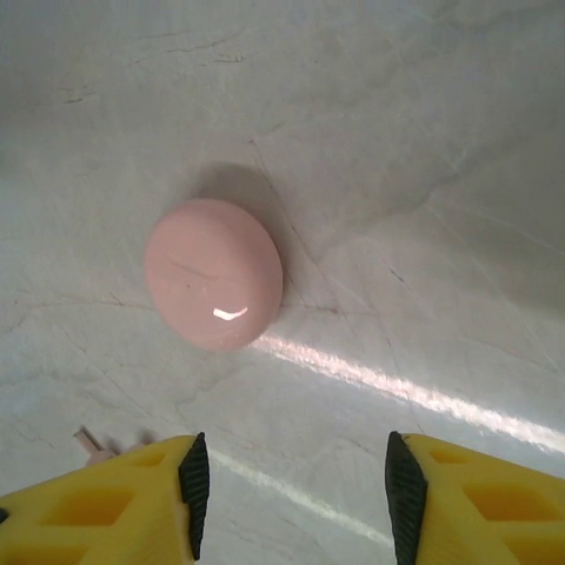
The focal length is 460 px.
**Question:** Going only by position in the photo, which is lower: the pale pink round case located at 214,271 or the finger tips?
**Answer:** the finger tips

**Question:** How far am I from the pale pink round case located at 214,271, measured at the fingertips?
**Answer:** around 2.4 in

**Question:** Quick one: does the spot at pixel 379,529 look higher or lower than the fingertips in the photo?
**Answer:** lower

